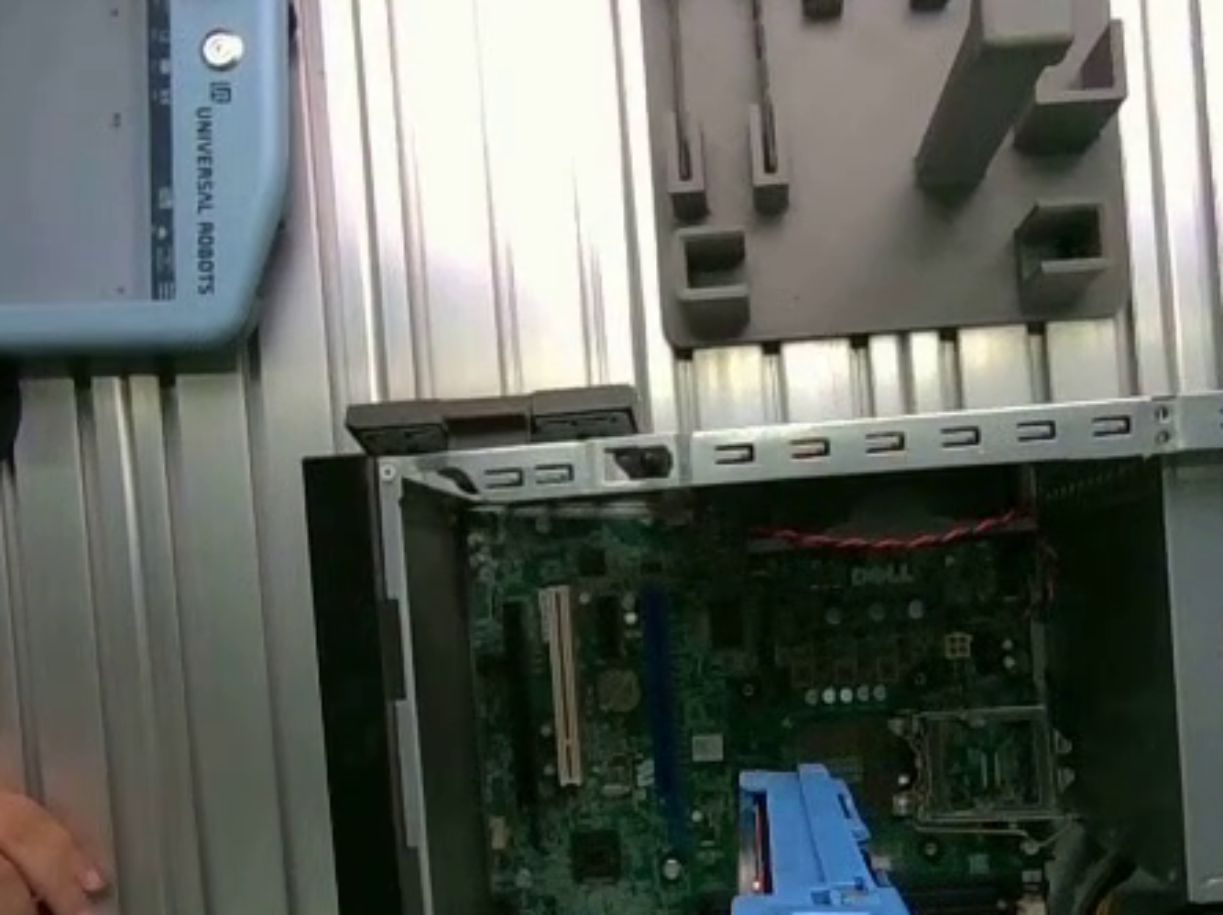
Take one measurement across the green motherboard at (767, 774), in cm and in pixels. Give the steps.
Actual size ~ 24.8 cm
Edges: (483, 795), (1056, 753)
Size in the image = sqrt((1056 - 483)**2 + (795 - 753)**2) = 575 px
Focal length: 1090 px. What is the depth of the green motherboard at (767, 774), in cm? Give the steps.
Distance from the camera = focal length * actual size / size in the image = 1090 * 24.8 / 575 = 47.0 cm
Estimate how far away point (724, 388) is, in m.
0.493
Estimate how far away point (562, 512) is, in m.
0.476
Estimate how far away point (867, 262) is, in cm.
48.4
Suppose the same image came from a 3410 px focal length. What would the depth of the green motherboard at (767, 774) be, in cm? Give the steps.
Distance from the camera = focal length * actual size / size in the image = 3410 * 24.8 / 575 = 147.1 cm
